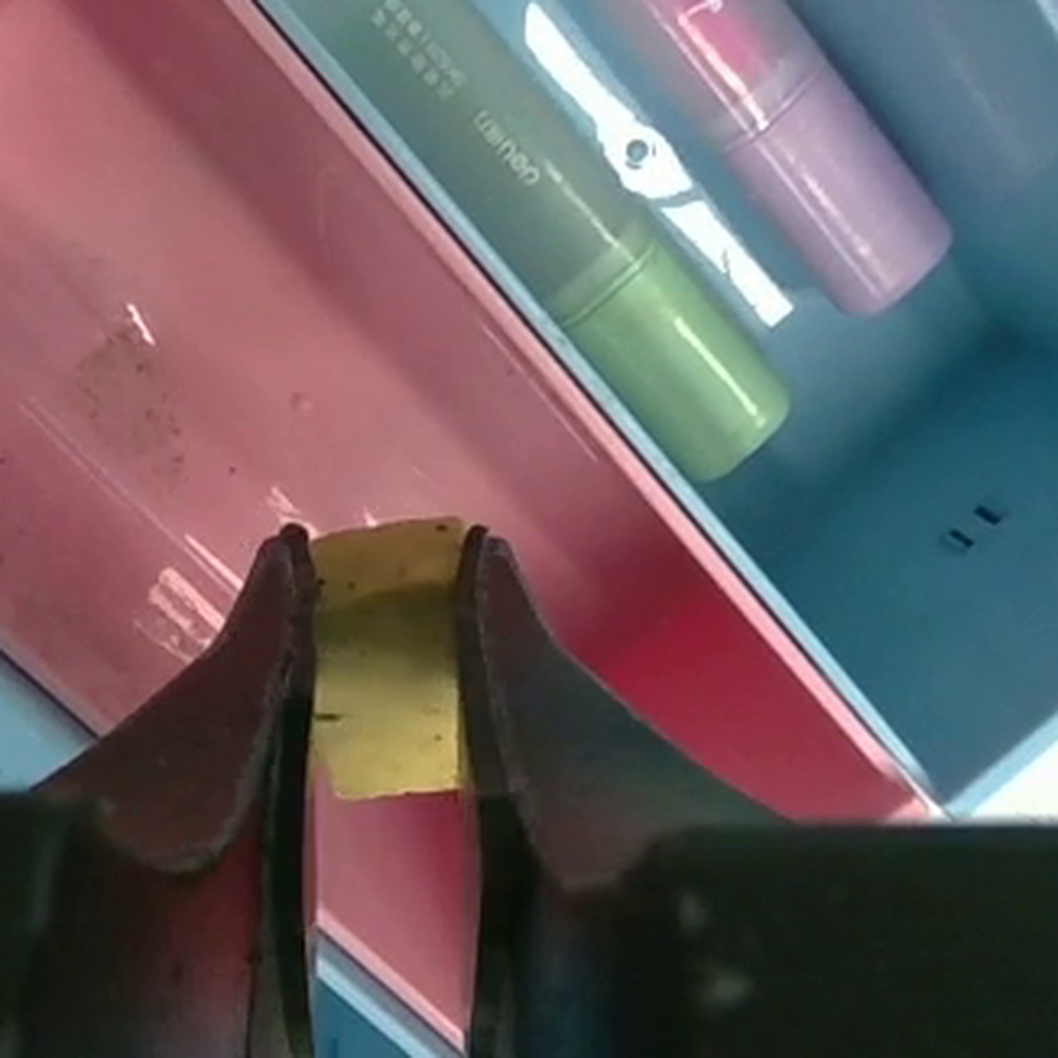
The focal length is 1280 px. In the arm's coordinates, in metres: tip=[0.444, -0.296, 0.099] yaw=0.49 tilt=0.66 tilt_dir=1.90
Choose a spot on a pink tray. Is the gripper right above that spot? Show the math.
Pink tray: at (1, 245)
Going straight down, the gripper lands at: (397, 566)
Gap right in the picture ≈ -0.056 m
Gap up in the picture ≈ 0.031 m
Picture right, in the arm's axes = (cos(yaw), sin(yaw)) = (cos(0.49), sin(0.49)) = (0.882, 0.471)
Picture up, in the arm's axes = (-sin(yaw), cos(yaw)) = (-0.471, 0.882)
Move = gap right * picture right + gap up * picture up = -0.056 * (0.882, 0.471) + 0.031 * (-0.471, 0.882) = (-0.064, 0.001) m
Target = tip + move = (0.444, -0.296) + (-0.064, 0.001) = (0.380, -0.295) m
Distance to move = sqrt((-0.064)^2 + 0.001^2) = 0.064 m
Lined up (within 0.02 m)? 0.064 >= 0.02, so no
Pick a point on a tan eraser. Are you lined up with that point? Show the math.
Tan eraser: at (397, 679)
Going straight down, the gripper lands at: (397, 566)
Gap right in the picture ≈ -0.001 m
Gap up in the picture ≈ -0.012 m
Picture right, in the arm's axes = (cos(yaw), sin(yaw)) = (cos(0.49), sin(0.49)) = (0.882, 0.471)
Picture up, in the arm's axes = (-sin(yaw), cos(yaw)) = (-0.471, 0.882)
Move = gap right * picture right + gap up * picture up = -0.001 * (0.882, 0.471) + (-0.012) * (-0.471, 0.882) = (0.005, -0.011) m
Target = tip + move = (0.444, -0.296) + (0.005, -0.011) = (0.449, -0.307) m
Distance to move = sqrt(0.005^2 + (-0.011)^2) = 0.012 m
Lined up (within 0.02 m)? 0.012 < 0.02, so yes
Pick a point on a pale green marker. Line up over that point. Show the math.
Pale green marker: at (520, 180)
Going straight down, the gripper lands at: (397, 566)
Gap right in the picture ≈ 0.027 m
Gap up in the picture ≈ 0.041 m
Picture right, in the arm's axes = (cos(yaw), sin(yaw)) = (cos(0.49), sin(0.49)) = (0.882, 0.471)
Picture up, in the arm's axes = (-sin(yaw), cos(yaw)) = (-0.471, 0.882)
Move = gap right * picture right + gap up * picture up = 0.027 * (0.882, 0.471) + 0.041 * (-0.471, 0.882) = (0.005, 0.049) m
Target = tip + move = (0.444, -0.296) + (0.005, 0.049) = (0.449, -0.247) m
Distance to move = sqrt(0.005^2 + 0.049^2) = 0.049 m
Lined up before moving (within 0.02 m)? 0.049 >= 0.02, so no
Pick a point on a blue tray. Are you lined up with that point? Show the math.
Blue tray: at (981, 468)
Going straight down, the gripper lands at: (397, 566)
Gap right in the picture ≈ 0.108 m
Gap up in the picture ≈ -0.009 m (as if seen from straight overhead; perspective puts the point's pixel above the landing spot)
Picture right, in the arm's axes = (cos(yaw), sin(yaw)) = (cos(0.49), sin(0.49)) = (0.882, 0.471)
Picture up, in the arm's axes = (-sin(yaw), cos(yaw)) = (-0.471, 0.882)
Move = gap right * picture right + gap up * picture up = 0.108 * (0.882, 0.471) + (-0.009) * (-0.471, 0.882) = (0.099, 0.043) m
Target = tip + move = (0.444, -0.296) + (0.099, 0.043) = (0.543, -0.253) m
Distance to move = sqrt(0.099^2 + 0.043^2) = 0.108 m
Lined up (within 0.02 m)? 0.108 >= 0.02, so no
